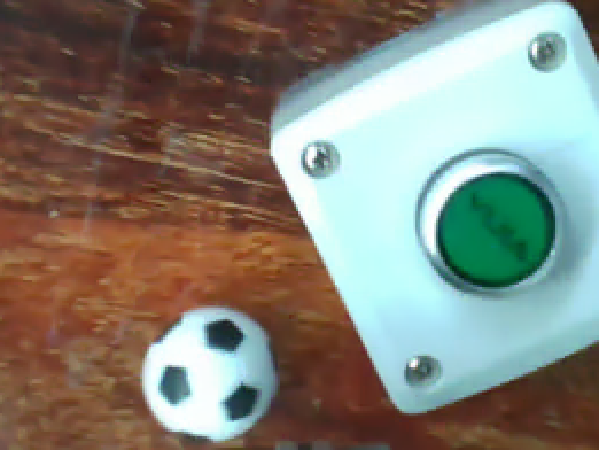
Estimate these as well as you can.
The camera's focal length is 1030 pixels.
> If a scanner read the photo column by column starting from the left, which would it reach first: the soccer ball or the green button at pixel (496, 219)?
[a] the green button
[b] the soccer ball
b
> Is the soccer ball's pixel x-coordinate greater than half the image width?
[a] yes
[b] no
b
